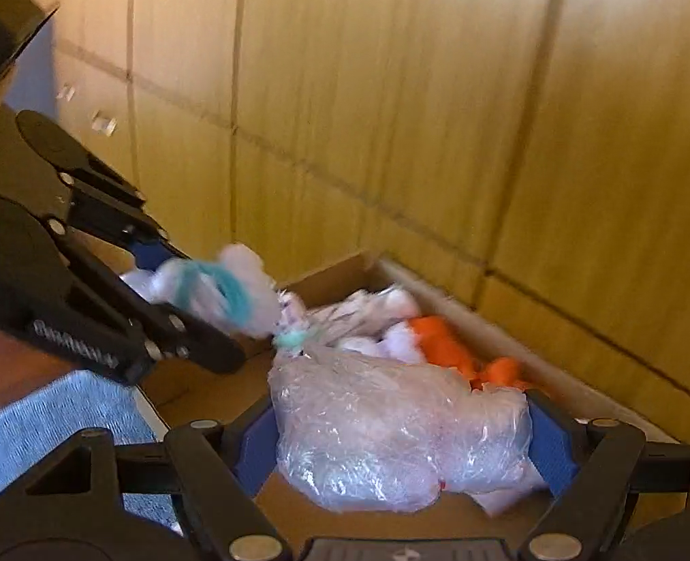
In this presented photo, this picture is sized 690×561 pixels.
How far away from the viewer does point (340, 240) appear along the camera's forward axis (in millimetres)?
409

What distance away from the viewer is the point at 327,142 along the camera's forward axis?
1.242 feet

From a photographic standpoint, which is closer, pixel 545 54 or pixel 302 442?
pixel 302 442

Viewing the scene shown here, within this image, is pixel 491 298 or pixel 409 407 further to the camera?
pixel 491 298

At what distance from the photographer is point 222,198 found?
527 millimetres

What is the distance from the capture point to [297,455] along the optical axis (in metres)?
0.112

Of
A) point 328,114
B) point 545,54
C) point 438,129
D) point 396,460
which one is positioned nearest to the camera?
point 396,460

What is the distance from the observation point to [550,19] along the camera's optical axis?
8.74 inches

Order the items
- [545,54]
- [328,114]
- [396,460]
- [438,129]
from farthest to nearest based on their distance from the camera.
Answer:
[328,114] > [438,129] > [545,54] > [396,460]

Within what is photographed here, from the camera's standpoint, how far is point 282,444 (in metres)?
0.113

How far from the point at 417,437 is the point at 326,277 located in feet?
0.835

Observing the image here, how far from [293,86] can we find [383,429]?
334 millimetres

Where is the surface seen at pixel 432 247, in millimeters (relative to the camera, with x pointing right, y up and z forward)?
(59, 23, 341)

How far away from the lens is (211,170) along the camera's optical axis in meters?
0.524

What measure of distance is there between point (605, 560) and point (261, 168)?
1.440ft

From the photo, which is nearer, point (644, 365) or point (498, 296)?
point (644, 365)

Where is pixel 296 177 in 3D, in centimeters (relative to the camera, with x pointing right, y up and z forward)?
(-4.1, 8.6, 42.2)

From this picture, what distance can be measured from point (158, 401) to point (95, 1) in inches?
26.07

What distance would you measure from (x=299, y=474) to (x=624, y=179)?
21.5 cm

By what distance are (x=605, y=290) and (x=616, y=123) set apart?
3.66 inches

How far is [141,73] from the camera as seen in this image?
58.2 cm

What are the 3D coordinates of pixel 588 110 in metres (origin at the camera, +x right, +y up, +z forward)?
(0.122, 0.087, 0.229)

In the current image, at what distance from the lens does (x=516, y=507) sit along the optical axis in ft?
0.820
